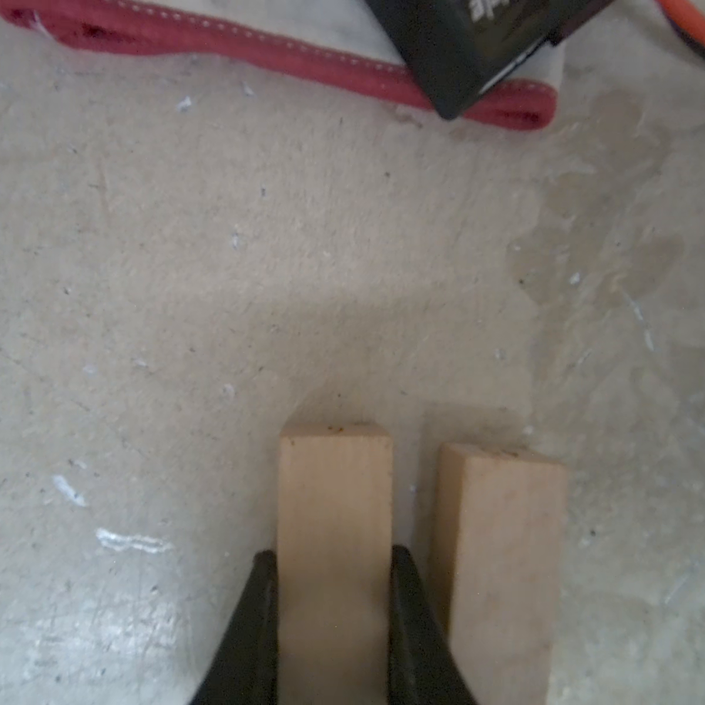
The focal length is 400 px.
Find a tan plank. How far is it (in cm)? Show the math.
Pixel: (333, 483)
Edges: (277, 563), (390, 565)
Span in pixels = √((390 − 277)² + (565 − 563)²) = 113 px
Real span ≈ 2.4 cm
Depth = focal length × real span / span in pixels = 400 × 2.4 / 113 = 8.5 cm
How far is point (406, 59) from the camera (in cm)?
9.1
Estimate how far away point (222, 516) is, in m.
0.098
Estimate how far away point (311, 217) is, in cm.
9.9
